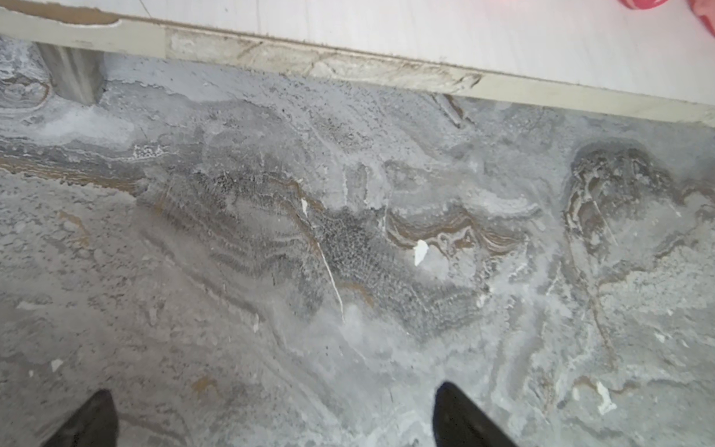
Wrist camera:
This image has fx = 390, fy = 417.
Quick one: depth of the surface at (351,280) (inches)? Roughly 7.1in from the viewpoint.
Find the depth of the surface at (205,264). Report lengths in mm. 150mm.
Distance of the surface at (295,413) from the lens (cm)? Roughly 15.6cm.
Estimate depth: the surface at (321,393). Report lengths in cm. Maybe 16.3cm.
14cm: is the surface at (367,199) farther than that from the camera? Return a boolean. True
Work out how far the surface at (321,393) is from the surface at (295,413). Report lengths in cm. 1.3cm or so.
